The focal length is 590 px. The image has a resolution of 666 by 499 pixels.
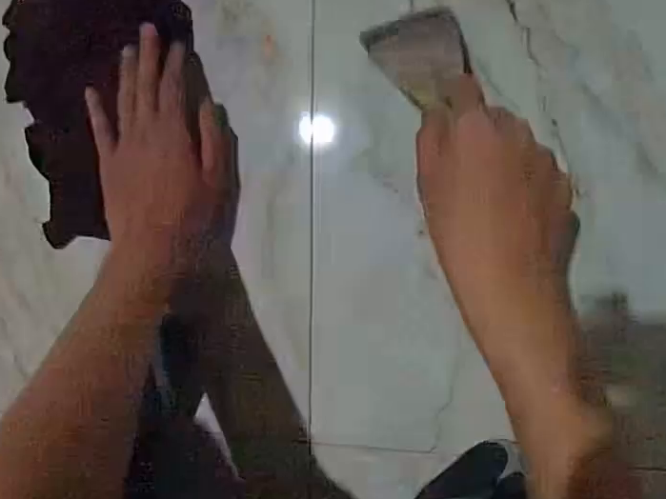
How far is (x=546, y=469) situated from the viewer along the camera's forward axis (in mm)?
260

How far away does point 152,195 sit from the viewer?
39.1 cm

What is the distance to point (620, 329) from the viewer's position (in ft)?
1.343

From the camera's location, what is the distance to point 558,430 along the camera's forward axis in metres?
0.262

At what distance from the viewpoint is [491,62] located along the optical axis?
1.373ft

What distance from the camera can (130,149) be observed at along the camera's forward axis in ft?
1.335

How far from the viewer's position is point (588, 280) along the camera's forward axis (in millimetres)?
413

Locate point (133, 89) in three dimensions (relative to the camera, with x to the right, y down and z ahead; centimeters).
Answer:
(-14.6, -12.8, 41.5)

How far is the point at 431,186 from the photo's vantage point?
32.6 cm

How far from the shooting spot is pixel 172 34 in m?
0.425
